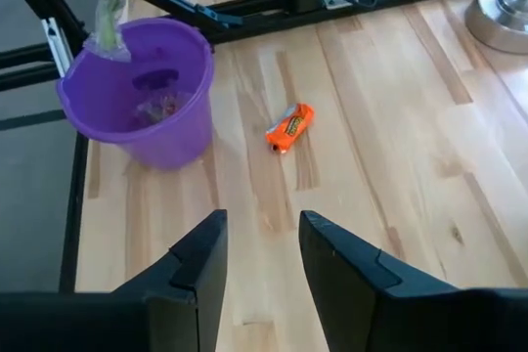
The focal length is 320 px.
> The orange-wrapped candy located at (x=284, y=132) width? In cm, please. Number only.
3.2
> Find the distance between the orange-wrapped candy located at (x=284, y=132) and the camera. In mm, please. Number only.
417
